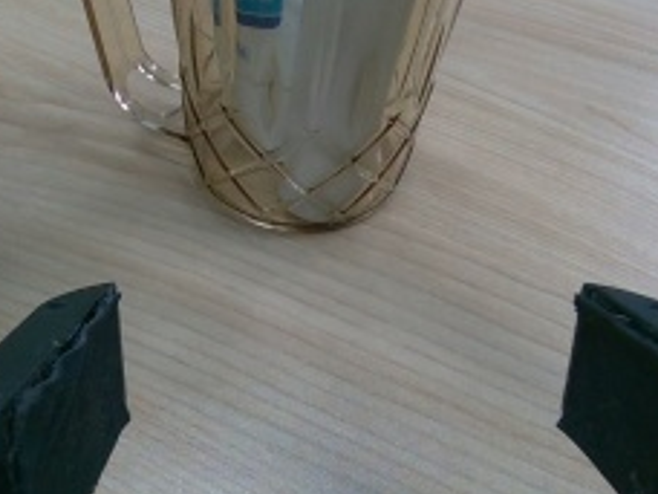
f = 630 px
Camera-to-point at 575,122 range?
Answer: The camera is 9.5 inches from the point at 575,122.
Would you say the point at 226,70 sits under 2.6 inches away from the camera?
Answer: no
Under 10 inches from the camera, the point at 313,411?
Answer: yes
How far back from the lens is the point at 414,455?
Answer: Roughly 5.9 inches.
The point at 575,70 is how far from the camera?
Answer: The depth is 10.4 inches.
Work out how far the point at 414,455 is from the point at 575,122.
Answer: 5.9 inches
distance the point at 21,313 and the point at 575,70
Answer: Best guess: 8.9 inches.
